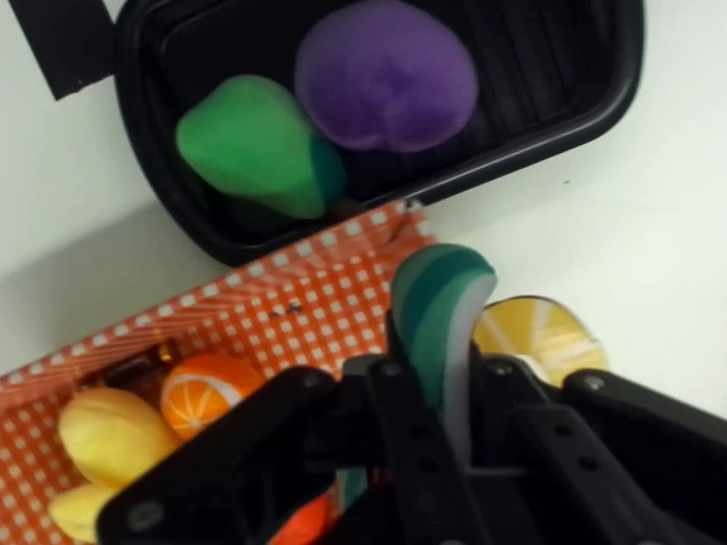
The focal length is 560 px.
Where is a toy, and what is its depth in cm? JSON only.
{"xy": [386, 82], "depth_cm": 23.5}
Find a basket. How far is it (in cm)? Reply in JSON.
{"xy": [288, 312], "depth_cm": 32.3}
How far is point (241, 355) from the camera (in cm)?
33.0
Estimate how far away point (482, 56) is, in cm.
29.4
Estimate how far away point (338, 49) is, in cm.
24.0
